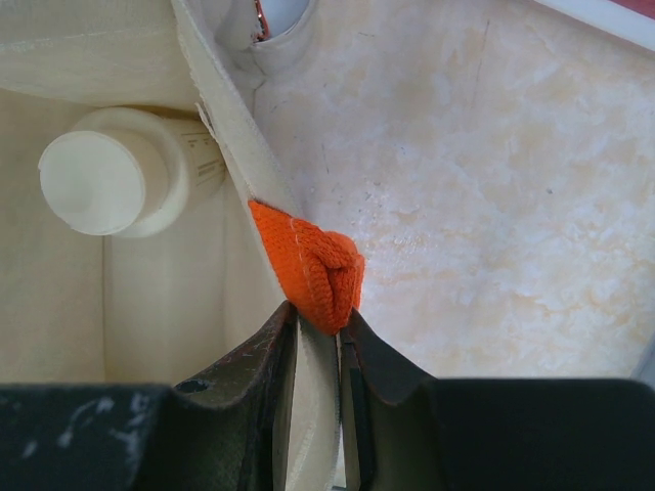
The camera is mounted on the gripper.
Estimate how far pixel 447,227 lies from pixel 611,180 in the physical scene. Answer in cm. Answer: Around 15 centimetres.
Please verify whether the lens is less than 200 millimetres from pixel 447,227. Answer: no
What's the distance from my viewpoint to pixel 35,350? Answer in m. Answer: 0.28 metres from the camera.
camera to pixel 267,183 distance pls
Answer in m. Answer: Depth: 0.12 metres.
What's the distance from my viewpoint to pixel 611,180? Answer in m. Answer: Depth: 0.36 metres.
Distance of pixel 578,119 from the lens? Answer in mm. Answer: Approximately 340 millimetres.
